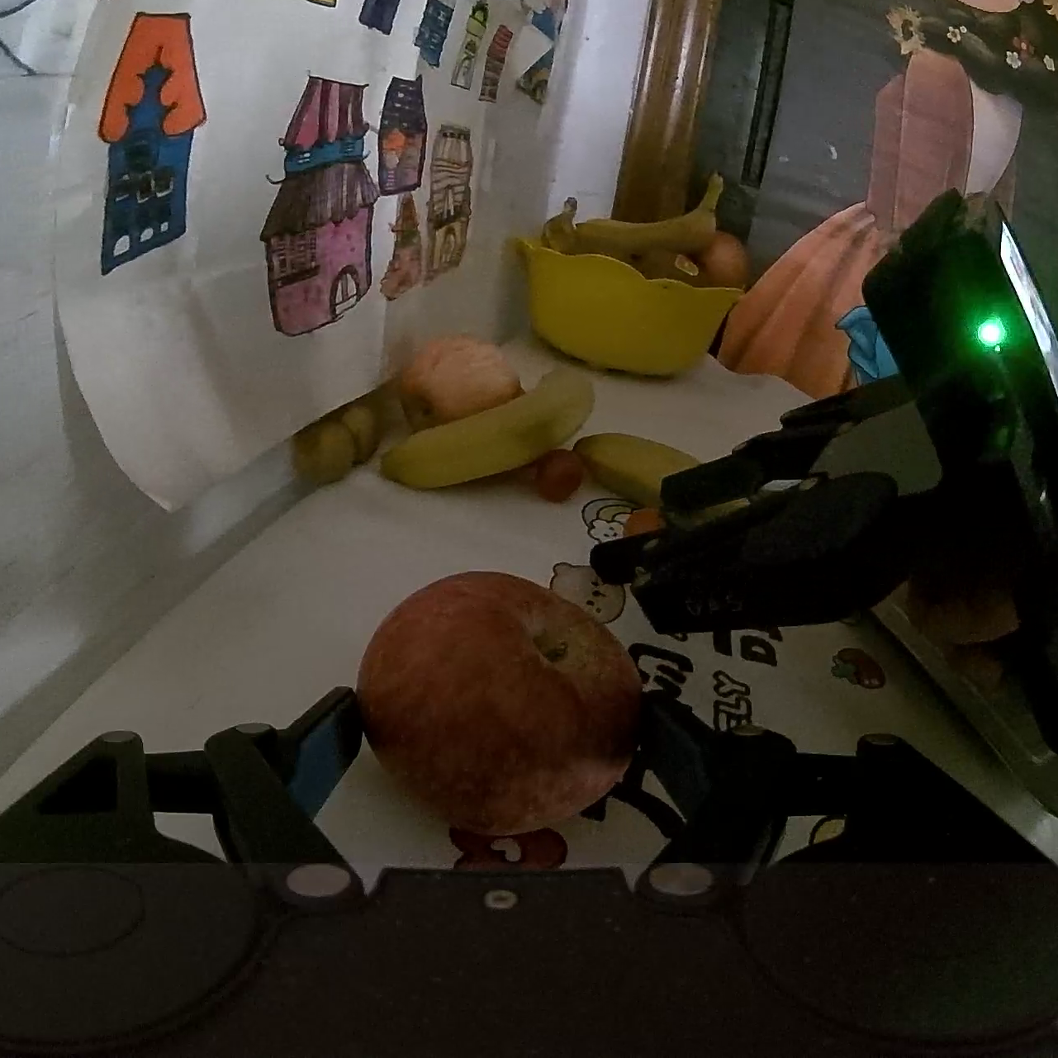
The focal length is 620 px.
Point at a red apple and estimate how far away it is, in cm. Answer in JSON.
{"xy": [498, 711], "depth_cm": 12.0}
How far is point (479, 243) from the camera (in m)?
0.420
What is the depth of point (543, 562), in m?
0.268
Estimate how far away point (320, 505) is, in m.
0.277
